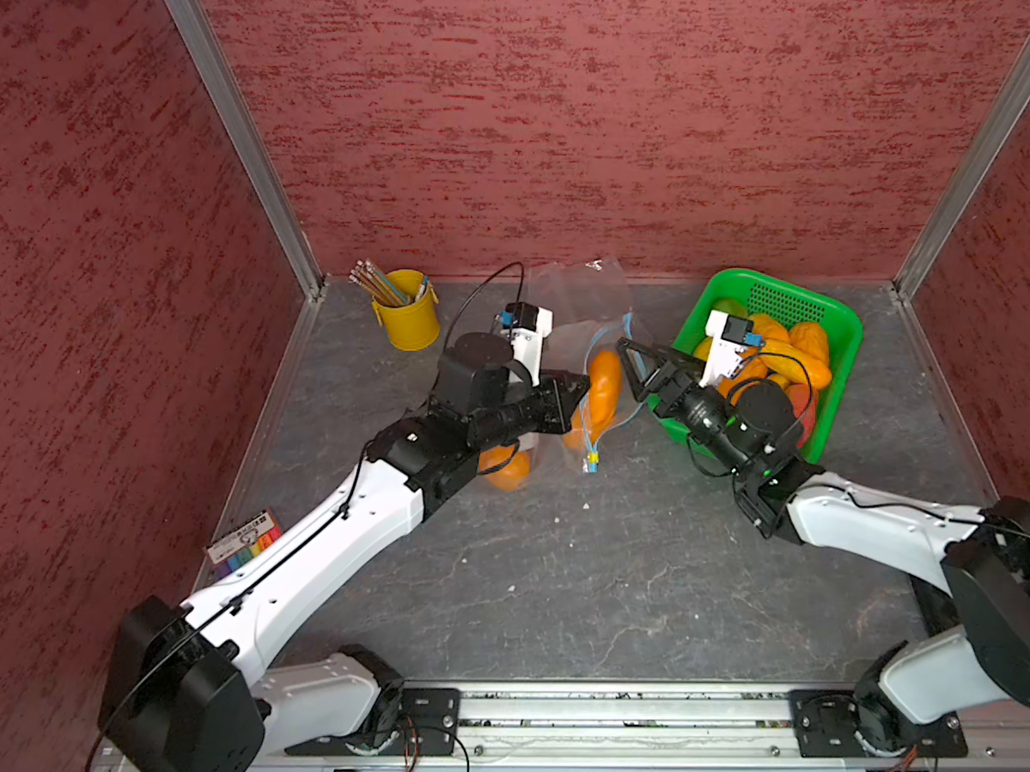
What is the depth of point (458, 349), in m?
0.585
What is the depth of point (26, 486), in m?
0.625
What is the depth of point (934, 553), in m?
0.488
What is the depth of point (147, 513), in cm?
80.4
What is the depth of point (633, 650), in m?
0.813
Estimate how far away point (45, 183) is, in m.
0.648
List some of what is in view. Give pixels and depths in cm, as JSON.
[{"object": "sticks in yellow cup", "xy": [363, 272], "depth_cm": 99.8}]
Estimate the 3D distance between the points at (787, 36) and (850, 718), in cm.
90.1
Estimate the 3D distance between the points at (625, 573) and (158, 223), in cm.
78.9
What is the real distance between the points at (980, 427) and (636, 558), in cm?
63.9
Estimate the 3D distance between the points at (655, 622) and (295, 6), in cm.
97.7
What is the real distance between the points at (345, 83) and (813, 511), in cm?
87.9
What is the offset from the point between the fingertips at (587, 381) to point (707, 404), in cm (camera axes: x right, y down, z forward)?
13.8, 2.2, -5.2
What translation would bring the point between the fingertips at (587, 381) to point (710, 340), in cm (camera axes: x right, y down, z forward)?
14.3, -5.1, -4.3
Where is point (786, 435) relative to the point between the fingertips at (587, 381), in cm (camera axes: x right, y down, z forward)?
19.7, 4.4, -14.9
